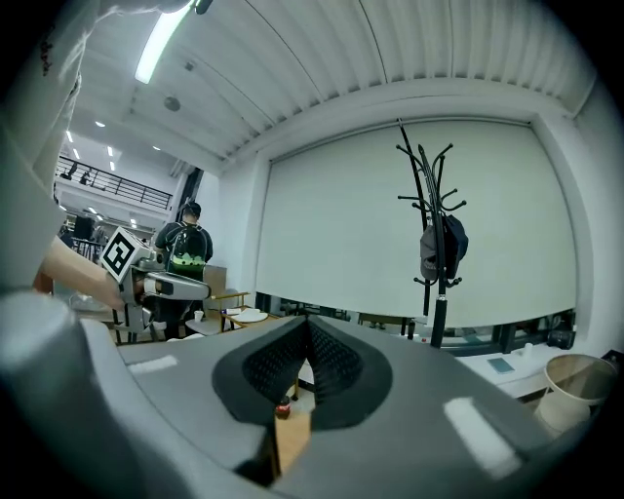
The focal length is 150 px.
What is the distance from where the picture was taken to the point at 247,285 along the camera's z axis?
5.285 feet

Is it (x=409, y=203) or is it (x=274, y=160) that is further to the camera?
(x=274, y=160)

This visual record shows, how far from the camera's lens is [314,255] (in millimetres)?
1376

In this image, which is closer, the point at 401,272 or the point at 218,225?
the point at 401,272

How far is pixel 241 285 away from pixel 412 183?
1.961 meters

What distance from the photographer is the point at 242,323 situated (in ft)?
2.965

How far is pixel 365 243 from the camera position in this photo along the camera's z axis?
1162mm

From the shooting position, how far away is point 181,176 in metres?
5.116

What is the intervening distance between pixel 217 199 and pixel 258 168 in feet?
3.357

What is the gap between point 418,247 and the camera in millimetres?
948

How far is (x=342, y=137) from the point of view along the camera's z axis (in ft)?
4.736

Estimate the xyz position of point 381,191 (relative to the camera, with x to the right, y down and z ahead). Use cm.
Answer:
(61.9, -44.1, 115.7)

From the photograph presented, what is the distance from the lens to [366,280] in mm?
1104

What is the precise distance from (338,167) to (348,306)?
1.329m

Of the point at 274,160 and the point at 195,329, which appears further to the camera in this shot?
the point at 274,160

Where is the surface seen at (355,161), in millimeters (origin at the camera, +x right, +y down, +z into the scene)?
(457, -811, 1327)

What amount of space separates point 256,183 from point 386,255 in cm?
170.3

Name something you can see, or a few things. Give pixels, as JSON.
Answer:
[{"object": "small bottle", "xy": [284, 410]}]
